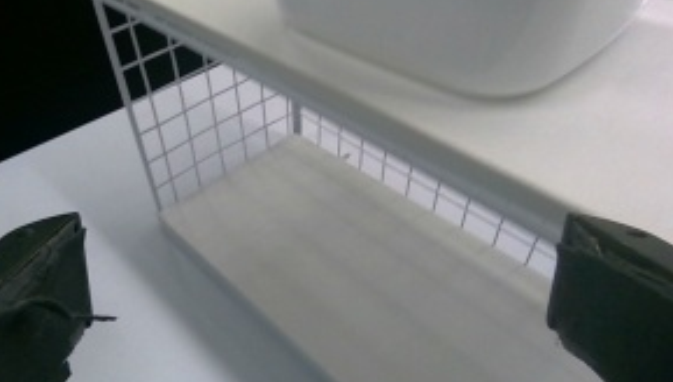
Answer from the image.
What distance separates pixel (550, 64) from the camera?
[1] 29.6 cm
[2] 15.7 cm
[2] 15.7 cm
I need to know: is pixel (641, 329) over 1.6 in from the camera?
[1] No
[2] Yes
[2] Yes
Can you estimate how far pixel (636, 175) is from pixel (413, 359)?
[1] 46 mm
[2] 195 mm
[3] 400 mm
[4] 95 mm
[2] 195 mm
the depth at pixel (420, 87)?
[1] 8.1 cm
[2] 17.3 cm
[2] 17.3 cm
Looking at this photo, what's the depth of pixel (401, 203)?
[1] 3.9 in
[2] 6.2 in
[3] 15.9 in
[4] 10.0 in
[3] 15.9 in
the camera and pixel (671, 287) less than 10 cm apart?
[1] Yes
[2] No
[1] Yes
